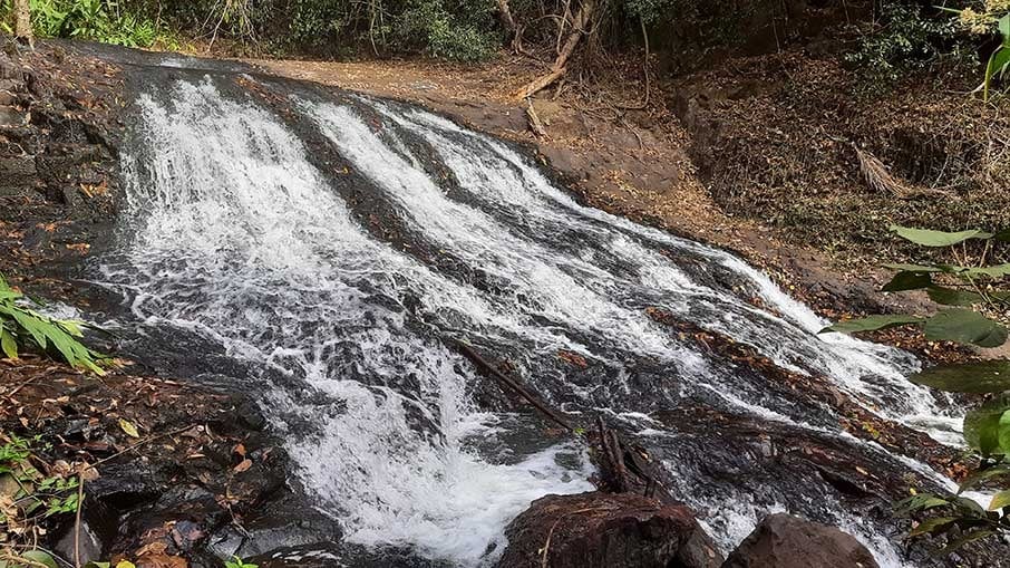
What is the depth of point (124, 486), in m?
3.322
